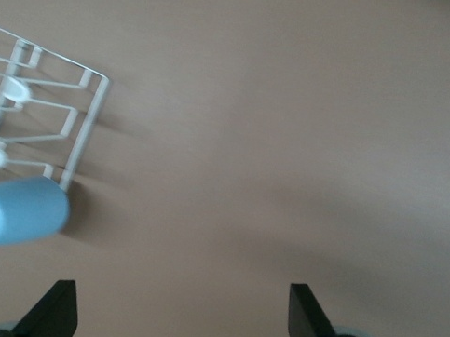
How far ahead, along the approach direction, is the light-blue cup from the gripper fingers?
0.209m
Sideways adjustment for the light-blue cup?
left 0.181m
